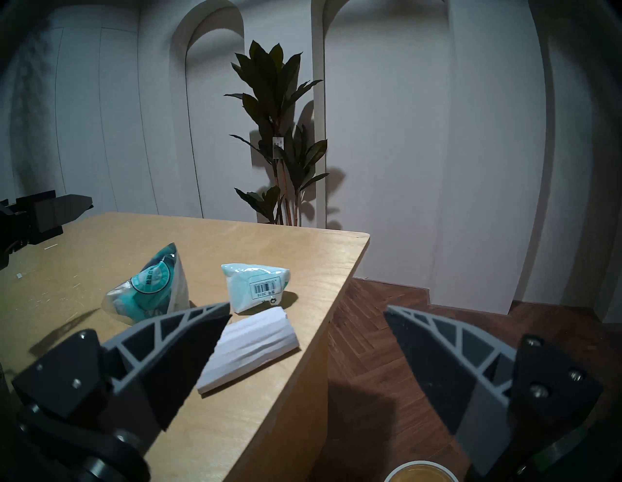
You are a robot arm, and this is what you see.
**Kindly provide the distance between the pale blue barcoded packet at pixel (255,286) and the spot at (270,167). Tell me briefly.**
~1491 mm

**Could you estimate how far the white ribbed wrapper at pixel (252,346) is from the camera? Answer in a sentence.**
Its depth is about 195 mm.

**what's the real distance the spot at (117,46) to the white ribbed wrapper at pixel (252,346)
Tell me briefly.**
2725 mm

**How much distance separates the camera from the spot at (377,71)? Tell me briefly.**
1338 mm from the camera.

